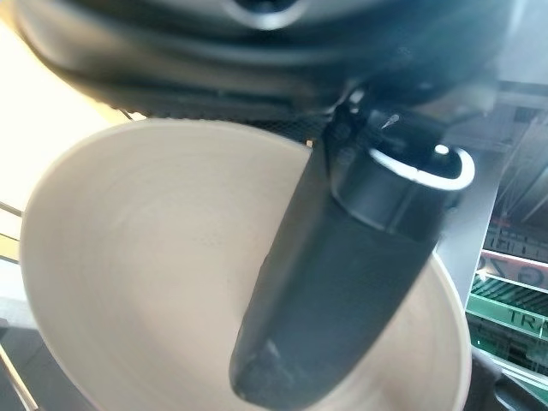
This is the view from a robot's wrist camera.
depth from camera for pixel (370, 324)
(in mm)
61 millimetres.

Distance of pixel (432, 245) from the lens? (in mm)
55 millimetres.

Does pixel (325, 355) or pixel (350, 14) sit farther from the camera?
Pixel (325, 355).

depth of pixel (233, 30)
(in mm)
46 millimetres.

